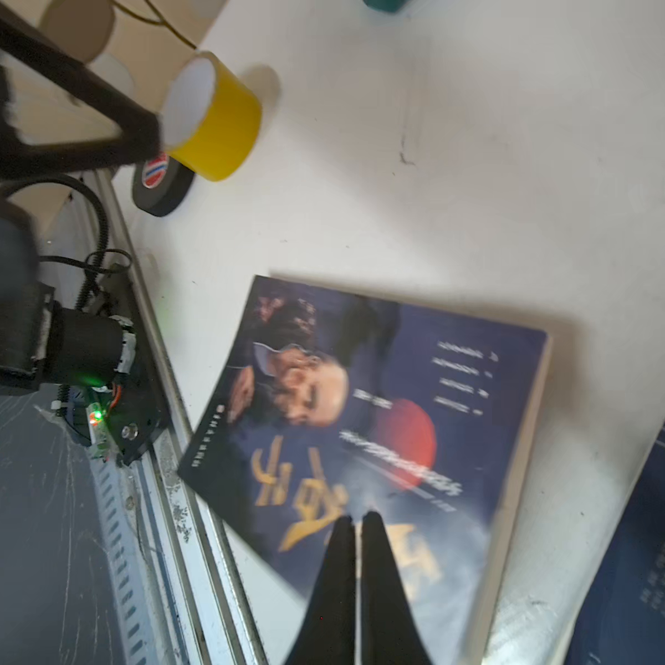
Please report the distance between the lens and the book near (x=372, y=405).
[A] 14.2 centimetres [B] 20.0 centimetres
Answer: B
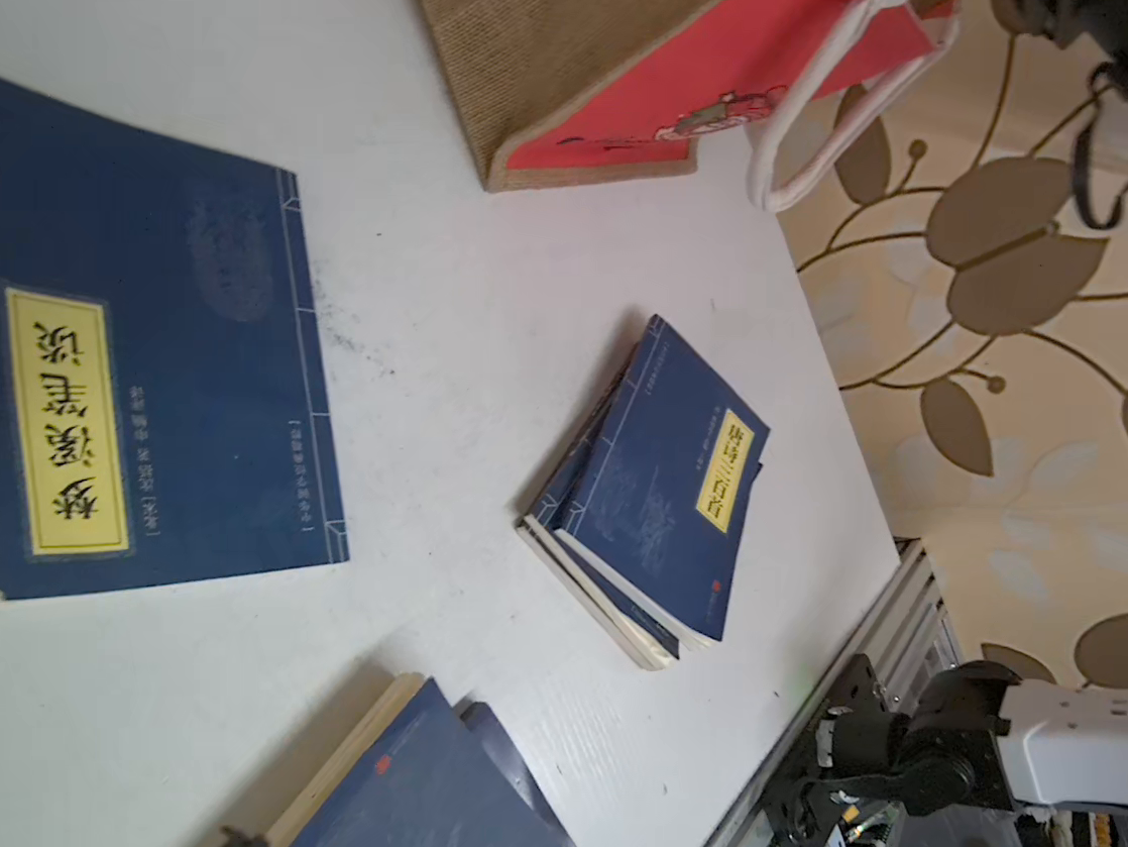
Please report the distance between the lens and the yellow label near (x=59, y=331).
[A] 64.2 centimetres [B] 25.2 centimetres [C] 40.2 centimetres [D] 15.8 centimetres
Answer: B
